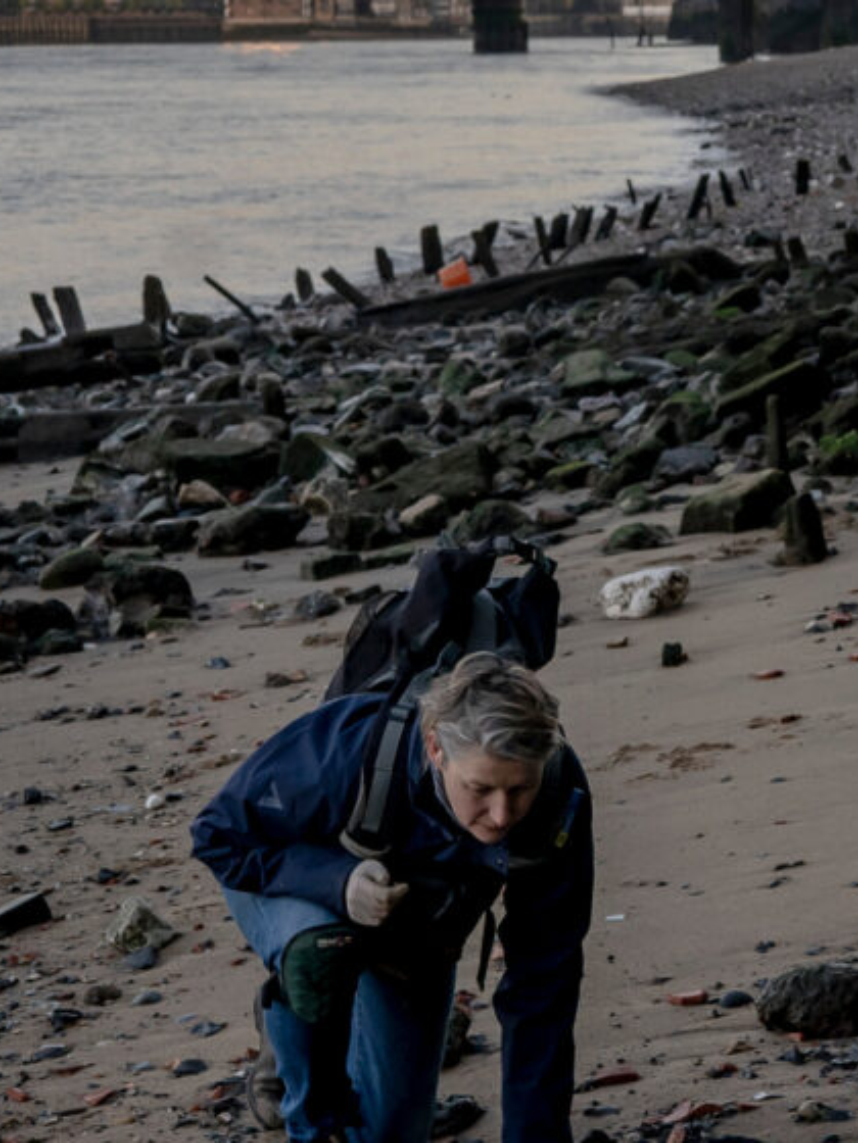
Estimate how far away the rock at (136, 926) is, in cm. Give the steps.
Opposite edges: (120, 907), (167, 945)
Physical span ≈ 16.1 cm
Span in pixels = √((167 − 120)² + (945 − 907)²) = 60 px
Focal length ≈ 2130 px
Distance = focal length × physical span / span in pixels = 2130 × 16.1 / 60 = 571.5 cm
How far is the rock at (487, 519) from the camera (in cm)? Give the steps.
Opposite edges: (452, 529), (531, 519)
Physical span ≈ 37.5 cm
Span in pixels = √((531 − 452)² + (529 − 519)²) = 80 px
Distance = focal length × physical span / span in pixels = 2130 × 37.5 / 80 = 998.4 cm
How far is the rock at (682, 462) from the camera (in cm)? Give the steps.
Opposite edges: (653, 470), (719, 456)
Physical span ≈ 34.4 cm
Span in pixels = √((719 − 653)² + (470 − 456)²) = 67 px
Distance = focal length × physical span / span in pixels = 2130 × 34.4 / 67 = 1093.6 cm
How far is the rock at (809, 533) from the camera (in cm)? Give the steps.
Opposite edges: (805, 490), (805, 565)
Physical span ≈ 29.9 cm
Span in pixels = 565 − 490 = 75 px
Distance = focal length × physical span / span in pixels = 2130 × 29.9 / 75 = 849.2 cm
